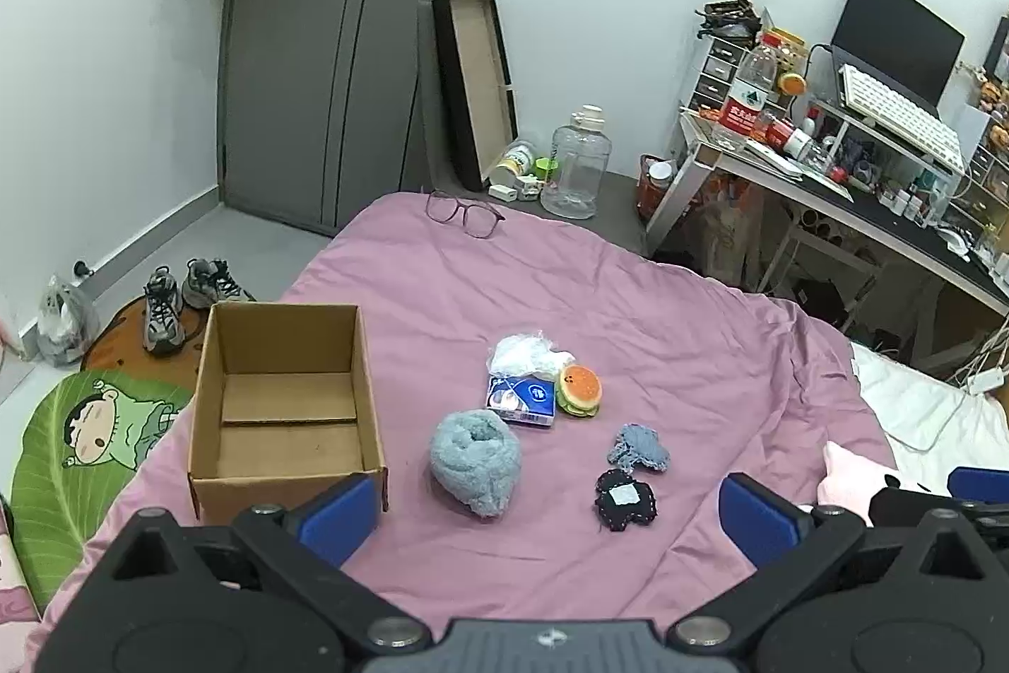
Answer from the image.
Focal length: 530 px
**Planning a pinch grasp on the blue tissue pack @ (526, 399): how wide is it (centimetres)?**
Looks like 7.4 centimetres.

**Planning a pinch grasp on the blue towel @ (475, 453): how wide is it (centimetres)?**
Looks like 8.6 centimetres.

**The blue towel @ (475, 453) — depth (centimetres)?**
45.5 centimetres or so.

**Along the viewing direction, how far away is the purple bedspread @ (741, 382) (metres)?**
The purple bedspread @ (741, 382) sits about 0.710 metres away.

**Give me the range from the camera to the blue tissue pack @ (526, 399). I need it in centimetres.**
About 56.7 centimetres from the camera.

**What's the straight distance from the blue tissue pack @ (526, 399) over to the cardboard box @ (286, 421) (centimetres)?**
I'd say 25.4 centimetres.

